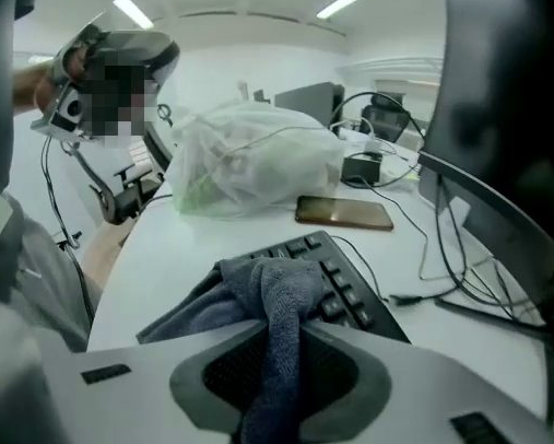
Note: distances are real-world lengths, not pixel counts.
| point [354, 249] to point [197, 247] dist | 211 millimeters |
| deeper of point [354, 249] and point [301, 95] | point [301, 95] |
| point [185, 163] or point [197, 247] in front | point [197, 247] |
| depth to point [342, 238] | 210 millimeters |
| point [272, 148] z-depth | 221 millimeters |
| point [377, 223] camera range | 224 millimeters |
